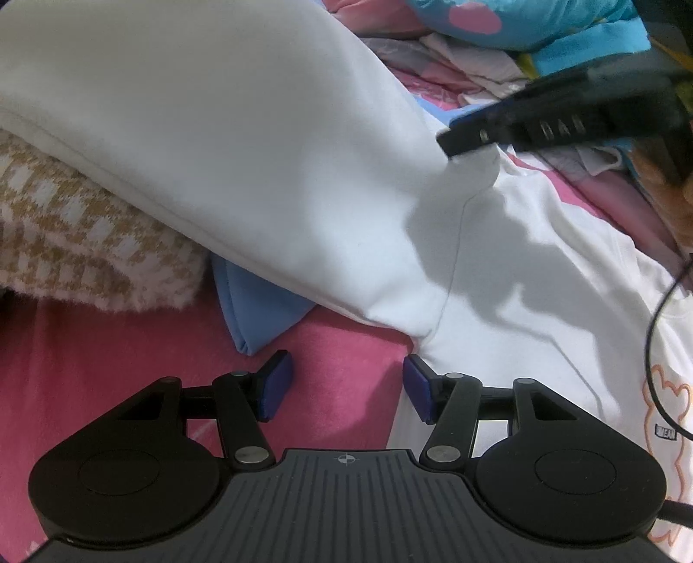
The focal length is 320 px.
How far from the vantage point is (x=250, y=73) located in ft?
0.295

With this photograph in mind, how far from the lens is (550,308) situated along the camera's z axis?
0.646 ft

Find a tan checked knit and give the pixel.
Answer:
(73, 242)

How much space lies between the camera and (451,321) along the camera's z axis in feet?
0.586

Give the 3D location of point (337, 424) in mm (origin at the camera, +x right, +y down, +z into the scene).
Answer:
(-6, 63, 143)

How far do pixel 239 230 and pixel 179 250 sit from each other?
0.029 metres

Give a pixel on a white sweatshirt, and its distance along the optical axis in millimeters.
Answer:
[269,164], 109 millimeters

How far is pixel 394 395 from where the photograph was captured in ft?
0.511

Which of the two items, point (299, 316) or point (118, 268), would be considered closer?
point (118, 268)

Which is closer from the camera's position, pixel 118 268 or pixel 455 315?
pixel 118 268

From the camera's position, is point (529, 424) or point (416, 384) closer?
point (529, 424)

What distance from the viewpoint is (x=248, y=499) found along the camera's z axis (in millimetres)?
50

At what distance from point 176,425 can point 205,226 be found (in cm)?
6.3

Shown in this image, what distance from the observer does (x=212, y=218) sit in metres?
0.098

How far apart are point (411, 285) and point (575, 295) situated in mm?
145

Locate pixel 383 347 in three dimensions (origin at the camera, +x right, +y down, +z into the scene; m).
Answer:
(0.017, 0.030, 0.168)

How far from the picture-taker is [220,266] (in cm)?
13.7

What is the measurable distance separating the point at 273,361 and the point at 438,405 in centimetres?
6.6

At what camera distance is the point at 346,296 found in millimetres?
145

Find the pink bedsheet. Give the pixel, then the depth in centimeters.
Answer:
[129,346], 13.6 centimeters

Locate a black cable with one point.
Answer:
(647, 350)
